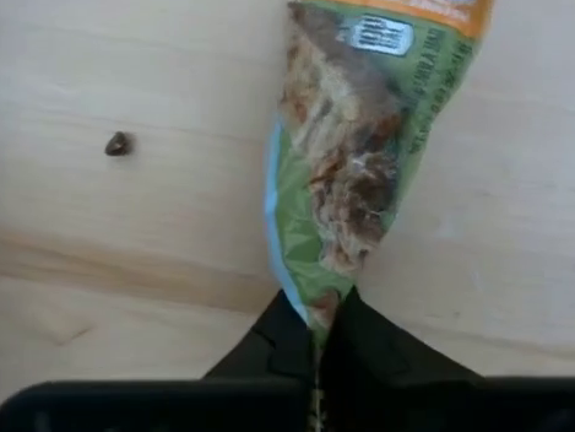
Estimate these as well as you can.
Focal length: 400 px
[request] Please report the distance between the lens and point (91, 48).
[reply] About 0.089 m.
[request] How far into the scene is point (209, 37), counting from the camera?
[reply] About 0.090 m.
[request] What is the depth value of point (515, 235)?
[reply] About 0.105 m.
